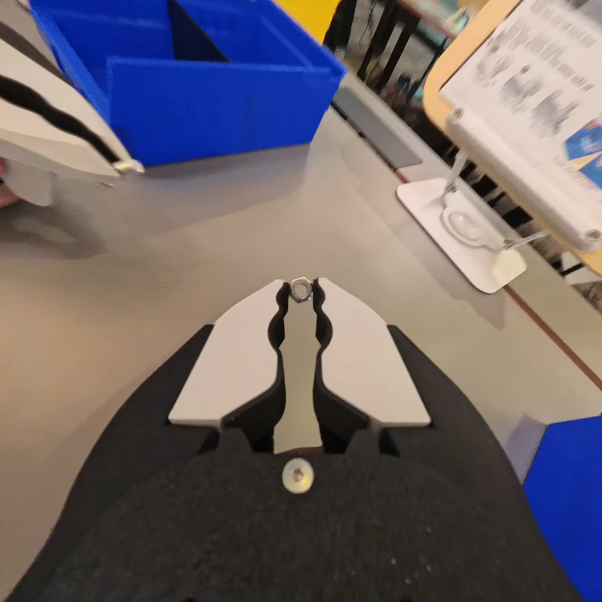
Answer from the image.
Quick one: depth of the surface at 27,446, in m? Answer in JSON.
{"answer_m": 0.154}
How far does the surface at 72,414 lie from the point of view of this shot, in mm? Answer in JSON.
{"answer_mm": 168}
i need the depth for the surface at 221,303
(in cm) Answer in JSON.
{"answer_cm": 23.8}
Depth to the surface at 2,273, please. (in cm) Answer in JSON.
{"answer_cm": 19.3}
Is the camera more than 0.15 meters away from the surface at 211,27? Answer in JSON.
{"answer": true}
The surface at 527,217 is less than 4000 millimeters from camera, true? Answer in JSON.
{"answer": true}
